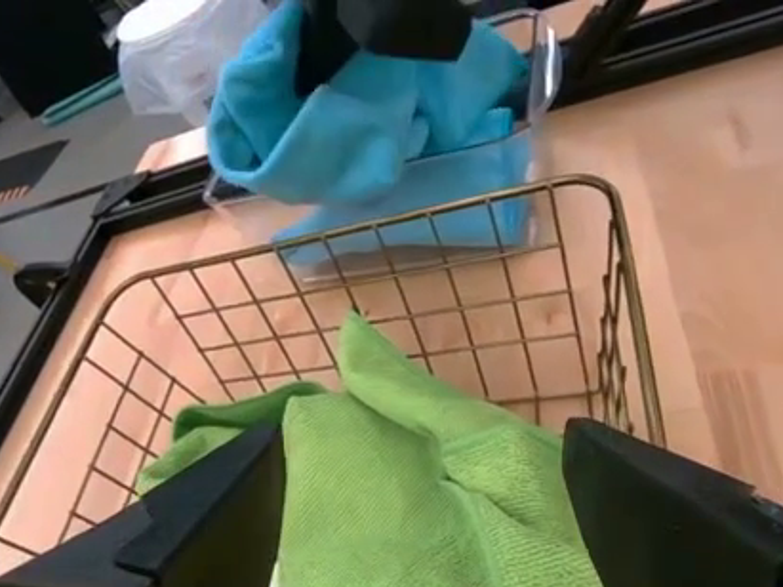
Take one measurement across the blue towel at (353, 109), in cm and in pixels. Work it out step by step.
Real size ≈ 16.6 cm
Edge pixels: (217, 94), (476, 123)
Size in pixels = √((476 - 217)² + (123 - 94)²) = 261 px
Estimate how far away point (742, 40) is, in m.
0.458
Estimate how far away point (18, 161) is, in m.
3.792
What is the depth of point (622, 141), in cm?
45.8
